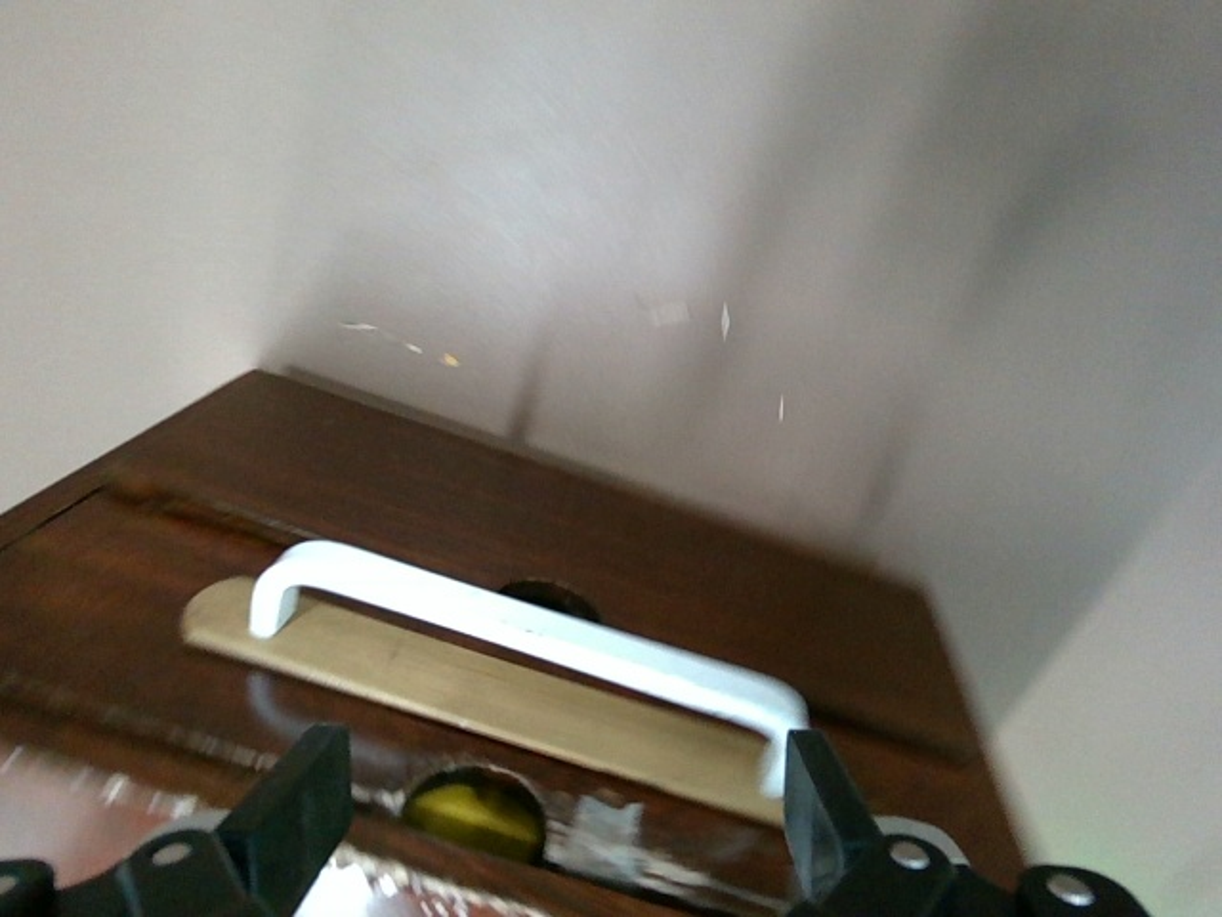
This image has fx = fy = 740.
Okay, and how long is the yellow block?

3.2 centimetres

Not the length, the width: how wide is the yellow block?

1.6 centimetres

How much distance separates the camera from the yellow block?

18.4 centimetres

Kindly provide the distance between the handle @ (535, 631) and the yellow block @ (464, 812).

4.8 centimetres

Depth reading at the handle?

19.8 centimetres

